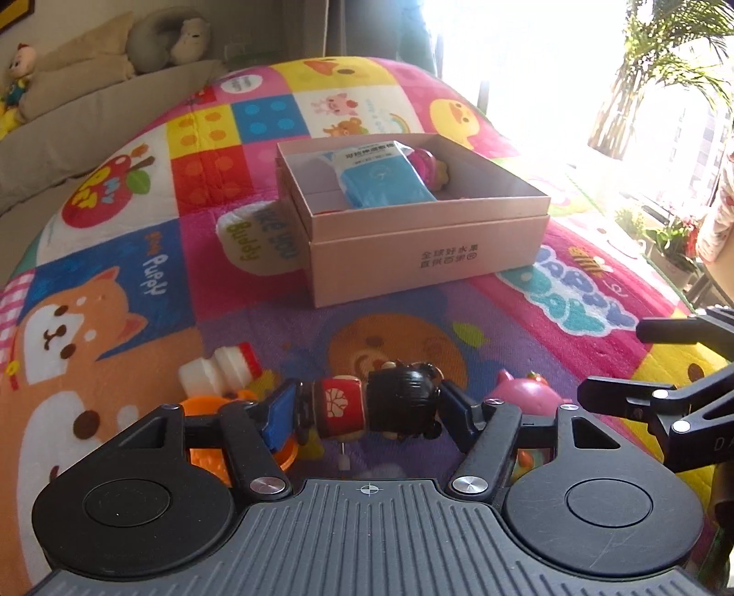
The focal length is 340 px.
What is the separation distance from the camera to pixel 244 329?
0.711 ft

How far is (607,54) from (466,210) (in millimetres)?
2008

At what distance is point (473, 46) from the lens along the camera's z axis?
2193mm

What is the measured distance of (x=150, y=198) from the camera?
1.099ft

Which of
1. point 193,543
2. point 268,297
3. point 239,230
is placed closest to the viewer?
point 193,543

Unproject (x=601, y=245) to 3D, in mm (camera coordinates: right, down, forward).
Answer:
(277, -67, 336)

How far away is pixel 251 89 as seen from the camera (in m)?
0.443

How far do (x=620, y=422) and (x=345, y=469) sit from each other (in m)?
0.169

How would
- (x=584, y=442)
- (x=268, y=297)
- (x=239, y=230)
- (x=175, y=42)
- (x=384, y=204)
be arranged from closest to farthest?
1. (x=584, y=442)
2. (x=268, y=297)
3. (x=384, y=204)
4. (x=239, y=230)
5. (x=175, y=42)

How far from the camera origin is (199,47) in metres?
0.832

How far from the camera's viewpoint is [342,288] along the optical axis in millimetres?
228

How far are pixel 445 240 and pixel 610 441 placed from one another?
0.591 feet

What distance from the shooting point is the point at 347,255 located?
0.693 feet

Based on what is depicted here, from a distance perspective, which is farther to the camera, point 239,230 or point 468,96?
point 468,96

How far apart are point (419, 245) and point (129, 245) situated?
298 millimetres

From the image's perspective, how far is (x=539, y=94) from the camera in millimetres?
1921

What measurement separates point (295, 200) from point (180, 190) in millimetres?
214

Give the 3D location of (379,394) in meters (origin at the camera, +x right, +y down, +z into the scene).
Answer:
(0.004, 0.036, 0.129)

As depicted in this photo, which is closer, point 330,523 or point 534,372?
point 330,523

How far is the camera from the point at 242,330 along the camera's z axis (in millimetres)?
216

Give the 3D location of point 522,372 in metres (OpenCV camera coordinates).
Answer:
(0.096, 0.044, 0.196)

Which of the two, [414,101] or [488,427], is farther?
[414,101]

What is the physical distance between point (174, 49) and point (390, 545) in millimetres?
1335
